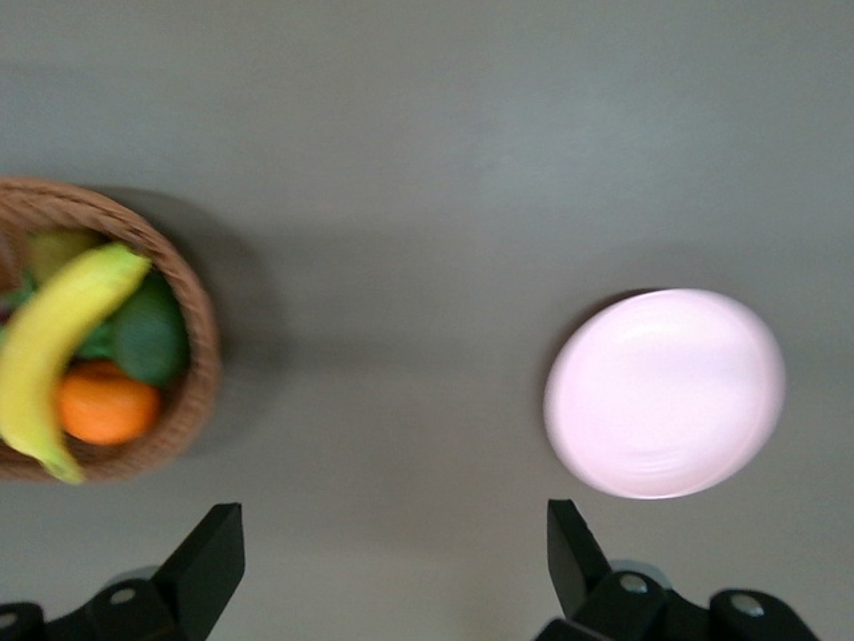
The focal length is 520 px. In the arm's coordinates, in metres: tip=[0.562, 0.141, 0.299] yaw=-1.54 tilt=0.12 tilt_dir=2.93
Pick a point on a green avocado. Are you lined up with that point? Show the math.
Green avocado: pixel (150, 327)
Spot straight below the gripper: (424, 311)
Offset right in the image ≈ -0.204 m
Offset up in the image ≈ 0.004 m
Image right, in the arm's axes = (cos(yaw), sin(yaw)) = (cos(-1.54), sin(-1.54)) = (0.031, -1.000)
Image up, in the arm's axes = (-sin(yaw), cos(yaw)) = (1.000, 0.031)
Move = offset right * image right + offset up * image up = -0.204 * (0.031, -1.000) + 0.004 * (1.000, 0.031) = (-0.002, 0.204) m
Target = tip + move = (0.562, 0.141) + (-0.002, 0.204) = (0.560, 0.345) m
Distance to move = sqrt((-0.002)^2 + 0.204^2) = 0.204 m
Lined up (within 0.02 m)? 0.204 >= 0.02, so no
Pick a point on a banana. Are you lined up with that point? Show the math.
Banana: pixel (87, 290)
Spot straight below the gripper: (424, 311)
Offset right in the image ≈ -0.234 m
Offset up in the image ≈ 0.037 m
Image right, in the arm's axes = (cos(yaw), sin(yaw)) = (cos(-1.54), sin(-1.54)) = (0.031, -1.000)
Image up, in the arm's axes = (-sin(yaw), cos(yaw)) = (1.000, 0.031)
Move = offset right * image right + offset up * image up = -0.234 * (0.031, -1.000) + 0.037 * (1.000, 0.031) = (0.030, 0.235) m
Target = tip + move = (0.562, 0.141) + (0.030, 0.235) = (0.592, 0.376) m
Distance to move = sqrt(0.030^2 + 0.235^2) = 0.237 m
Lined up (within 0.02 m)? 0.237 >= 0.02, so no
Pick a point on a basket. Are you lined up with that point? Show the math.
Basket: pixel (34, 203)
Spot straight below the gripper: (424, 311)
Offset right in the image ≈ -0.283 m
Offset up in the image ≈ 0.097 m
Image right, in the arm's axes = (cos(yaw), sin(yaw)) = (cos(-1.54), sin(-1.54)) = (0.031, -1.000)
Image up, in the arm's axes = (-sin(yaw), cos(yaw)) = (1.000, 0.031)
Move = offset right * image right + offset up * image up = -0.283 * (0.031, -1.000) + 0.097 * (1.000, 0.031) = (0.088, 0.286) m
Target = tip + move = (0.562, 0.141) + (0.088, 0.286) = (0.650, 0.427) m
Distance to move = sqrt(0.088^2 + 0.286^2) = 0.299 m
Lined up (within 0.02 m)? 0.299 >= 0.02, so no
